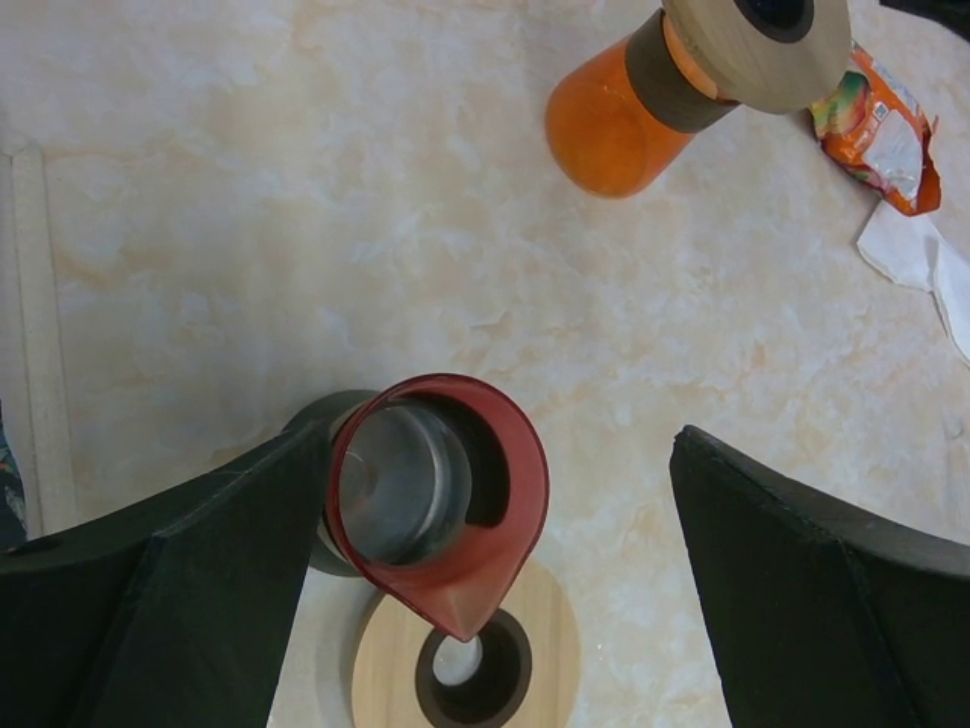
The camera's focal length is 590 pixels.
Q1. my fingertips and the red dripper cone at pixel <455, 501>: how far apart?
A1. 124 mm.

